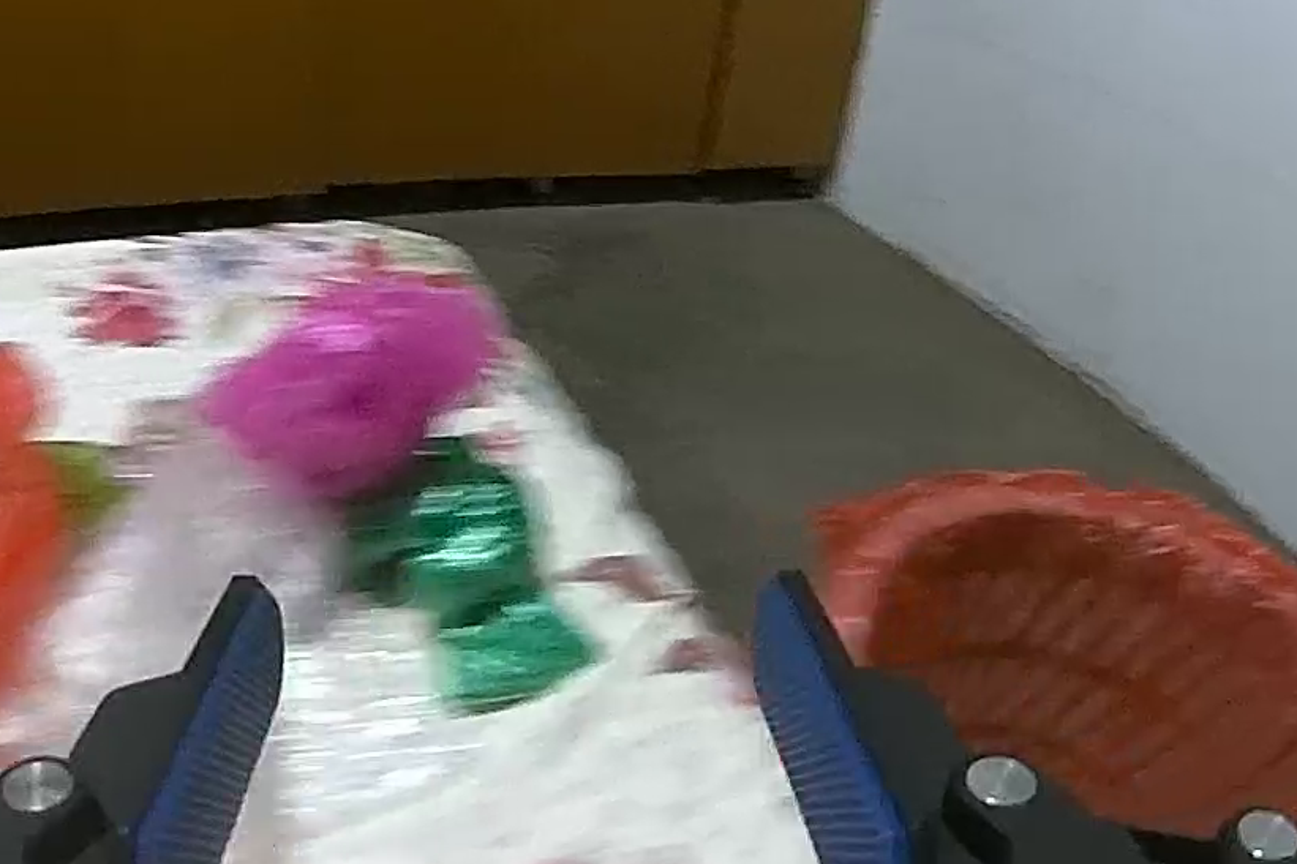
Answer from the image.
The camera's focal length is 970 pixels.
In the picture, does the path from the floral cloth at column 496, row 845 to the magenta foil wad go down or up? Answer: up
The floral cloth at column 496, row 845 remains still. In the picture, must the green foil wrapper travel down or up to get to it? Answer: down
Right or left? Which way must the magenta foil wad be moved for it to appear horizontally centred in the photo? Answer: right
